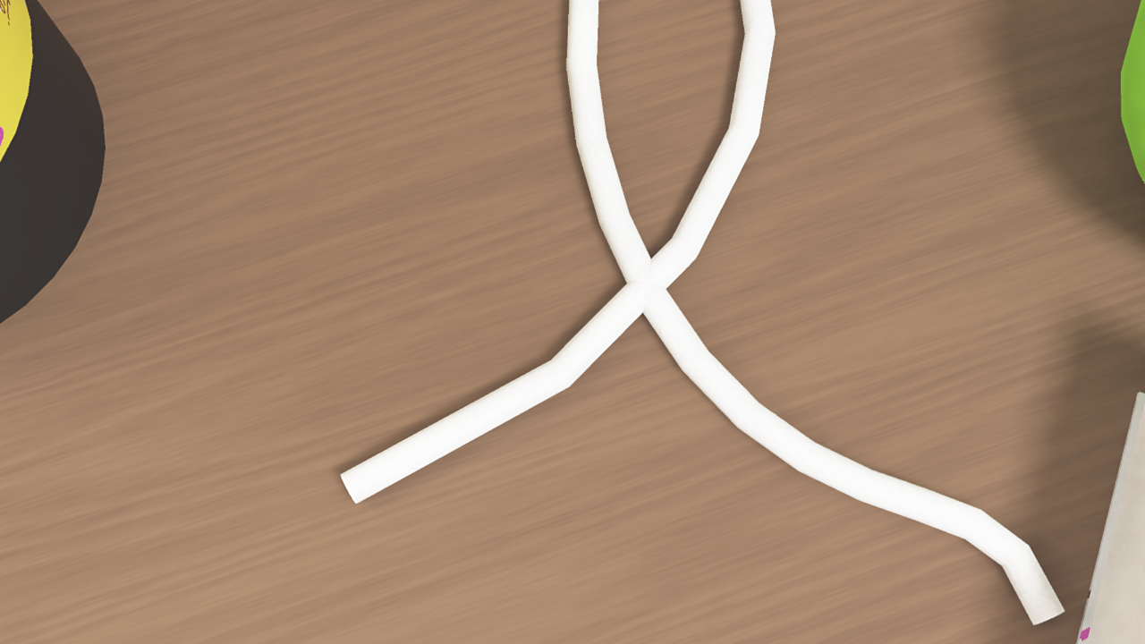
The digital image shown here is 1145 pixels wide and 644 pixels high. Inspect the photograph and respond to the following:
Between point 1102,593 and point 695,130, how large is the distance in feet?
0.402

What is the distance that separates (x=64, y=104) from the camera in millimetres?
258

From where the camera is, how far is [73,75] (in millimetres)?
267

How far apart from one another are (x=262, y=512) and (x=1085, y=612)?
0.522 ft

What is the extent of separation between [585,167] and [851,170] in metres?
0.056

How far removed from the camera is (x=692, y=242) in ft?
0.879

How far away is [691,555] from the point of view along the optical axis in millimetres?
256

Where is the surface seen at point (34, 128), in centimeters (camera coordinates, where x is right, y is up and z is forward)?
(-10.0, 3.6, 24.5)

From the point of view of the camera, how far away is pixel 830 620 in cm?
25.2

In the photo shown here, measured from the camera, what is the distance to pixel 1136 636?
228mm

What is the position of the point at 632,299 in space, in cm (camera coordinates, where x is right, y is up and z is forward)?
(1.2, 0.5, 26.4)

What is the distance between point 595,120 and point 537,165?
0.051 ft

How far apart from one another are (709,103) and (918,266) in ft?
0.183

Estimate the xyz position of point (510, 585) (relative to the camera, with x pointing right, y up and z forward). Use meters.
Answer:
(-0.012, -0.051, 0.254)

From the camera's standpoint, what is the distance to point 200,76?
0.937 feet

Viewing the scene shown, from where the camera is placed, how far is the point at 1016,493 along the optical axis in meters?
0.259

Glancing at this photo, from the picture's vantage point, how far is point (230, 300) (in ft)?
0.889
